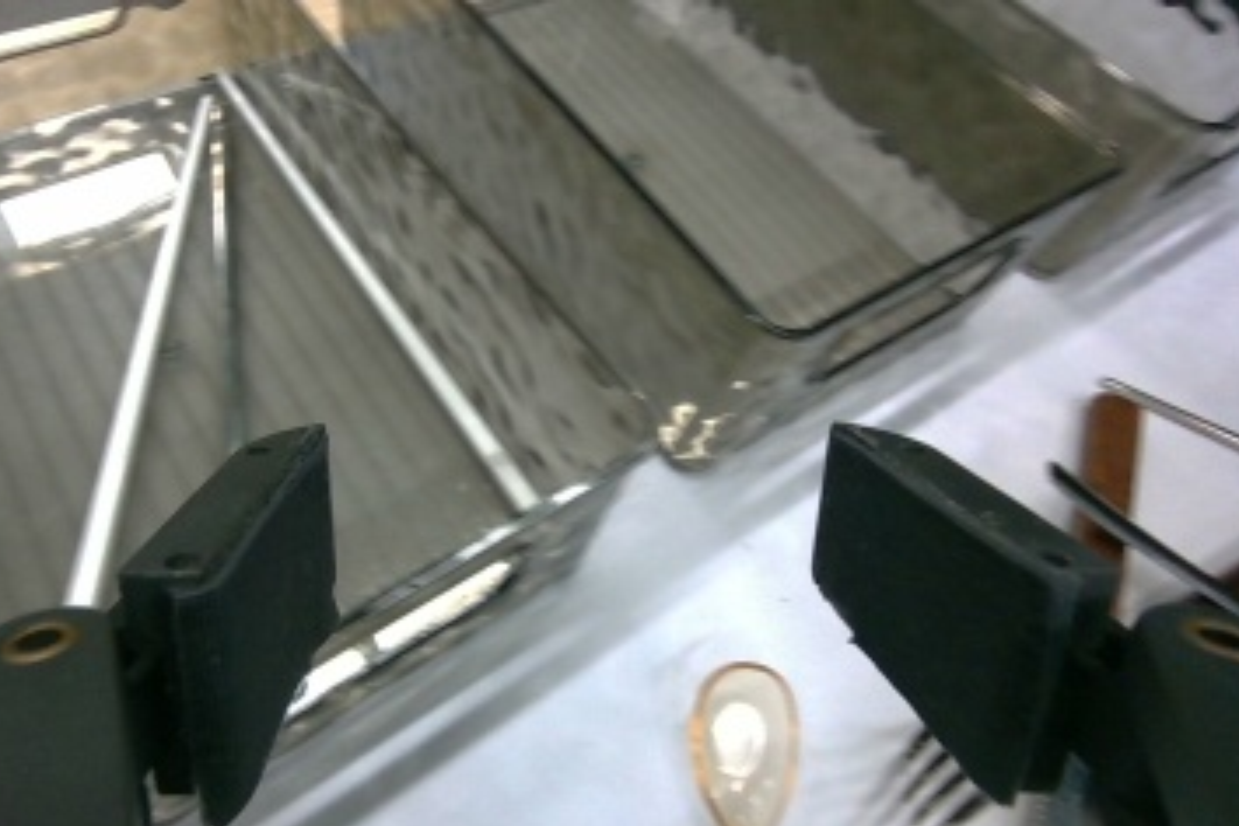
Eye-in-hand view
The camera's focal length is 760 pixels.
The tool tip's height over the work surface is 0.114 meters.
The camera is 0.212 meters above the work surface.
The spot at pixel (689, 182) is 0.000 meters above the work surface.
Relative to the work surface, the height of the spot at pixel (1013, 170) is 0.055 meters.
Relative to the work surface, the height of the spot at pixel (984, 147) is 0.054 meters.
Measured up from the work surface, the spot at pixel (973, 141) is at 0.053 meters.
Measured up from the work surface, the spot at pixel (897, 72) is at 0.055 meters.
